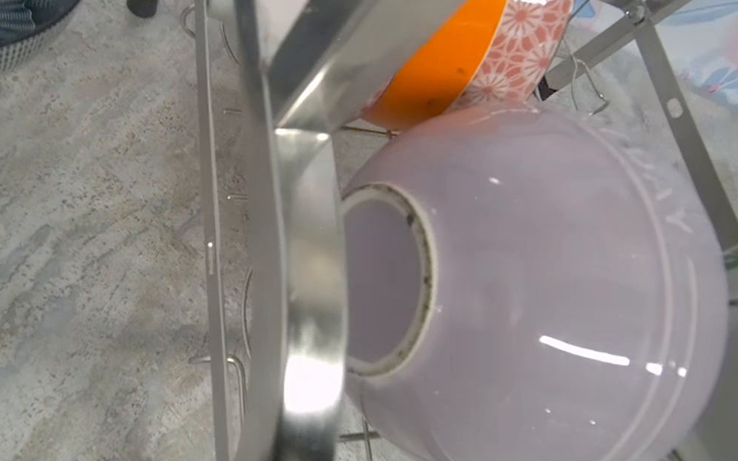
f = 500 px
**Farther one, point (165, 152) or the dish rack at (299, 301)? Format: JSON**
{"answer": "point (165, 152)"}

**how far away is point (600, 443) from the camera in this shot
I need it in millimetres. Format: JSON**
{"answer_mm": 135}

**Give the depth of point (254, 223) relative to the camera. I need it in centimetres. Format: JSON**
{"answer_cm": 8.3}

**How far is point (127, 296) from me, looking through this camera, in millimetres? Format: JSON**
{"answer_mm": 199}

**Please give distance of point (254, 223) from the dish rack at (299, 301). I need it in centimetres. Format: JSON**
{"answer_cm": 1.6}

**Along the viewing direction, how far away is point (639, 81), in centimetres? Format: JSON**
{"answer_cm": 53.6}

